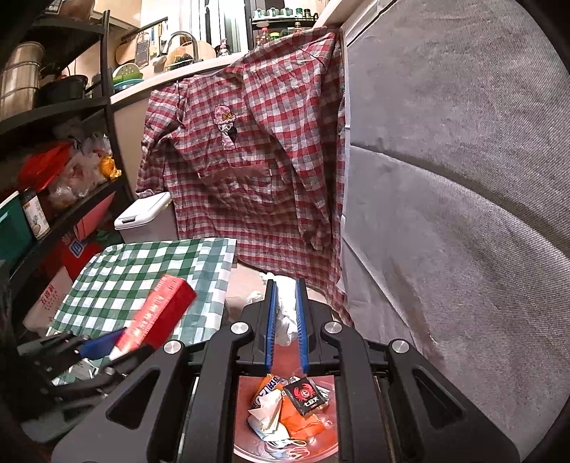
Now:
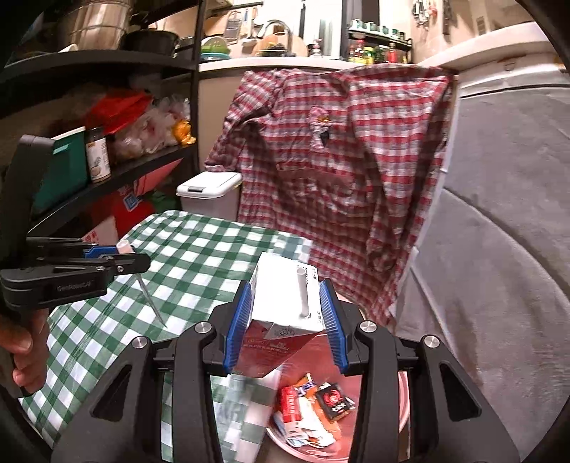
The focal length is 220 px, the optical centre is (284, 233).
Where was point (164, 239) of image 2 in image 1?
[105, 275]
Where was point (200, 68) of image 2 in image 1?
[112, 101]
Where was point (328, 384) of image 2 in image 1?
[297, 378]
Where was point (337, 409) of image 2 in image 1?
[310, 404]
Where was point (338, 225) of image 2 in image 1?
[270, 215]
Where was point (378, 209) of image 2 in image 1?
[296, 188]
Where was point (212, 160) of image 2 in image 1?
[141, 186]
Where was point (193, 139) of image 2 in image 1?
[119, 171]
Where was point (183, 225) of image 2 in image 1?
[120, 257]
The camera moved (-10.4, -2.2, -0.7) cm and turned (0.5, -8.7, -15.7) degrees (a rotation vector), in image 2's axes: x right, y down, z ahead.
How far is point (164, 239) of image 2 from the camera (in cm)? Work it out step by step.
Same point in image 1: (105, 275)
Lens distortion: too large to triangulate
Depth ≈ 49.3 cm
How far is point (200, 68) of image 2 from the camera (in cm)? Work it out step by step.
Same point in image 1: (112, 101)
Lens distortion: too large to triangulate
Depth ≈ 67.1 cm
